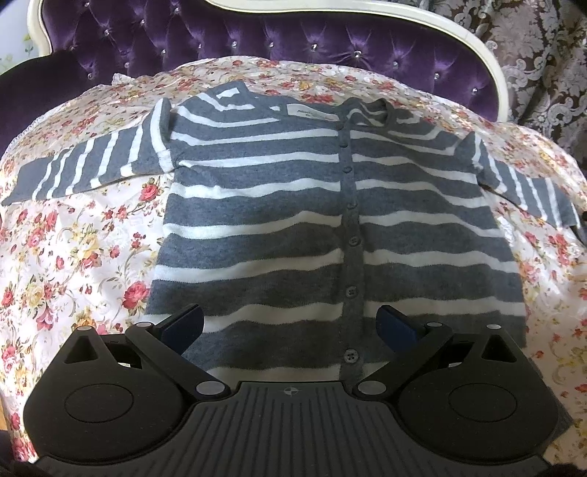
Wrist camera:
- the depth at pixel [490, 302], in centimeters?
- 16.8cm
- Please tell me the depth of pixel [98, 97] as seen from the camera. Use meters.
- 0.431m
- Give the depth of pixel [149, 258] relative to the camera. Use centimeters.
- 20.4cm
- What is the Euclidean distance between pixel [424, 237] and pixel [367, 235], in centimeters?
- 4.8cm
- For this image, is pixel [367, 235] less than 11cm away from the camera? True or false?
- False
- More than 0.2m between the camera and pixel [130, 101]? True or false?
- True
